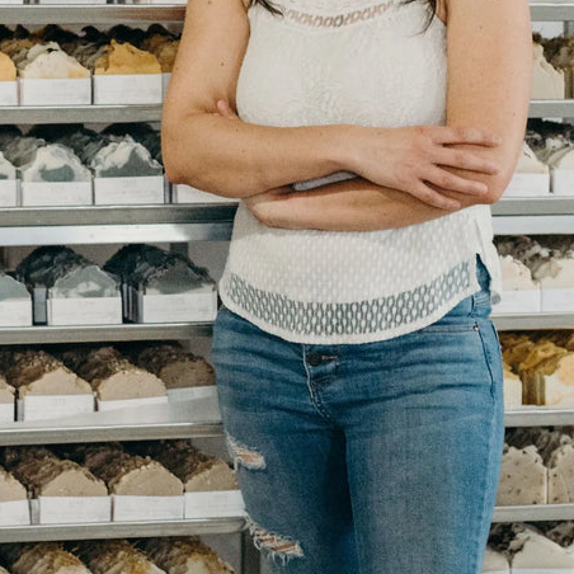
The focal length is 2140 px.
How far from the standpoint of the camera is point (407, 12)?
3.38m

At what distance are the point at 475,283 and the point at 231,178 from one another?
42cm

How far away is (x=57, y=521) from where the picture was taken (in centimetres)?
400

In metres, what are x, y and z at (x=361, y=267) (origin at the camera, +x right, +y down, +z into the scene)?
(0.12, -0.03, 3.36)

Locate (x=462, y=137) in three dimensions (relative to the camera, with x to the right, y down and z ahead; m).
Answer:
(0.27, -0.23, 3.26)

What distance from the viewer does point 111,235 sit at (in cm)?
395

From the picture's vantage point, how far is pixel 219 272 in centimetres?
511

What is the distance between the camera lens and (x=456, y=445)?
10.9 feet

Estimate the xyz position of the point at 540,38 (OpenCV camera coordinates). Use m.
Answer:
(0.52, -0.51, 4.36)

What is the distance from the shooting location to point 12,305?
3932 mm

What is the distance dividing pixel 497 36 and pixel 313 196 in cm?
38

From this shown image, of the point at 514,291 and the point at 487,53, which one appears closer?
the point at 487,53

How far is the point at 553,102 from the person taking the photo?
4.00 metres

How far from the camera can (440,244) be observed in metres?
3.37

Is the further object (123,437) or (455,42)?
(123,437)

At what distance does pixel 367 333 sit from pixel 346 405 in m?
0.13

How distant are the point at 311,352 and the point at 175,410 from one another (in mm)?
699

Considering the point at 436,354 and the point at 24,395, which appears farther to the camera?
the point at 24,395

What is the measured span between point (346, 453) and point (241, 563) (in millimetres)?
1115

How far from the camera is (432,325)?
335cm

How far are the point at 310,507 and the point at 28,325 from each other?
2.41 feet
